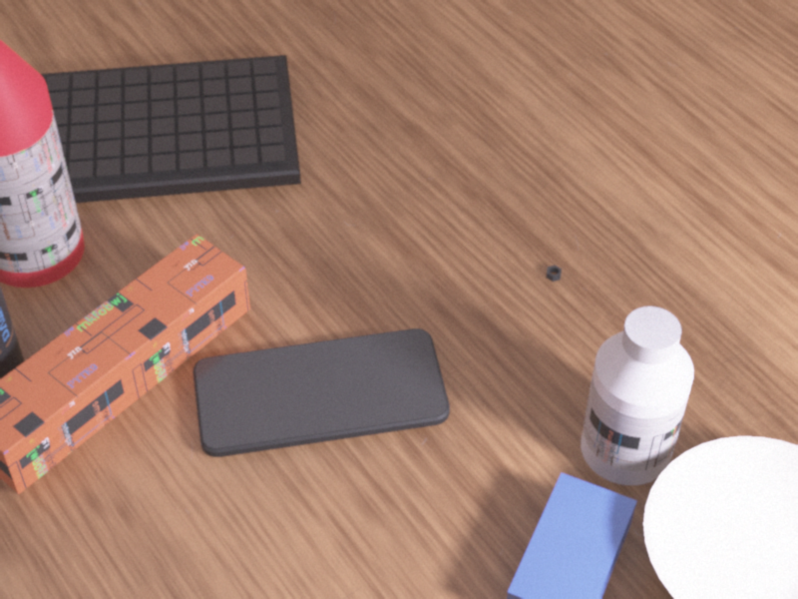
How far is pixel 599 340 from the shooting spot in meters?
0.88

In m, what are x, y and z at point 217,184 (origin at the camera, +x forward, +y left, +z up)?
(0.958, 0.126, 0.080)

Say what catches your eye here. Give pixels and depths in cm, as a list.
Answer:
- bottle (636,399): 74.9 cm

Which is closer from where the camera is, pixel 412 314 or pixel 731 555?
pixel 731 555

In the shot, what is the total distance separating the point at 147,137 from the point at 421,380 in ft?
0.94

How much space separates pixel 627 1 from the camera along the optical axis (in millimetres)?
1110

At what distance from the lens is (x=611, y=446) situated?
2.575 ft

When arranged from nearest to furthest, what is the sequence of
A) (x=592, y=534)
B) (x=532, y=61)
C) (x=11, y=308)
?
(x=592, y=534) < (x=11, y=308) < (x=532, y=61)

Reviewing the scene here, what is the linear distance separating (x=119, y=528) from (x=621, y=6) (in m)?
0.59

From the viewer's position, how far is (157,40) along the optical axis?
1074 millimetres

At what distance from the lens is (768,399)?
2.783 feet

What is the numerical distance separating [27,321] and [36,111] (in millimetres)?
146

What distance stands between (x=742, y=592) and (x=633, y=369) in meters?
0.14

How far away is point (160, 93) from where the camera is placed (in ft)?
3.31

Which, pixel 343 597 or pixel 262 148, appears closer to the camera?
pixel 343 597

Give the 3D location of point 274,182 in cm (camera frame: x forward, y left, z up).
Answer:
(96.3, 8.7, 8.2)

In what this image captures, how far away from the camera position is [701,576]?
76.3cm

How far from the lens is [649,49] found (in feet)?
3.51
